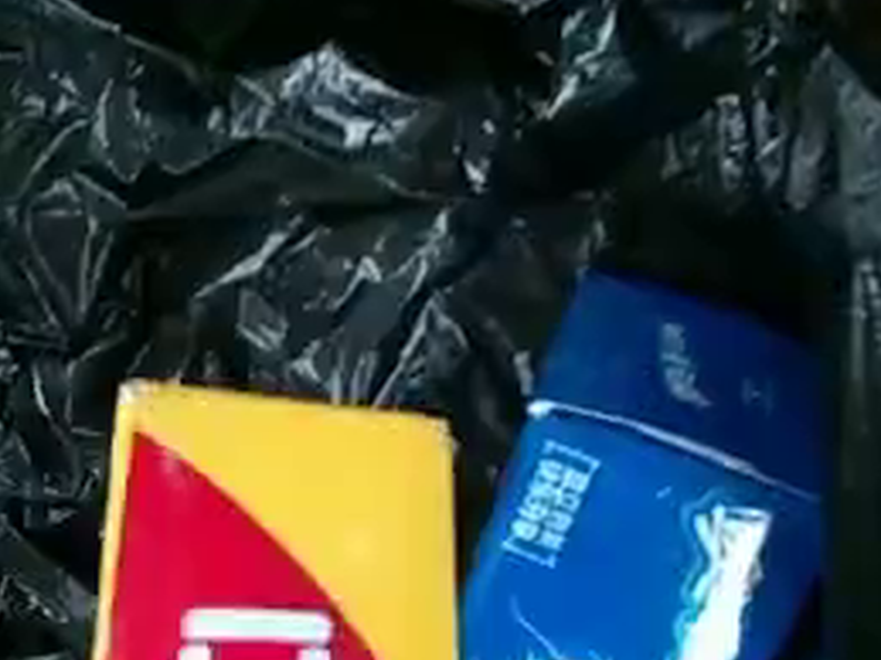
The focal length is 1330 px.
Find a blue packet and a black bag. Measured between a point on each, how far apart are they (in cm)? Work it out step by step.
Blue packet: pixel (641, 580), depth ≈ 22.2 cm
Black bag: pixel (158, 52), depth ≈ 23.1 cm
Gap in the image plane ≈ 12.3 cm
Depth gap = 23.1 - 22.2 = 0.9 cm
Distance = √(gap in the image plane² + depth gap²) = √(12.3² + 0.9²) = 12.3 cm
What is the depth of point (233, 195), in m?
0.272
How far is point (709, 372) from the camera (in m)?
0.231
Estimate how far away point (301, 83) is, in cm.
22.7
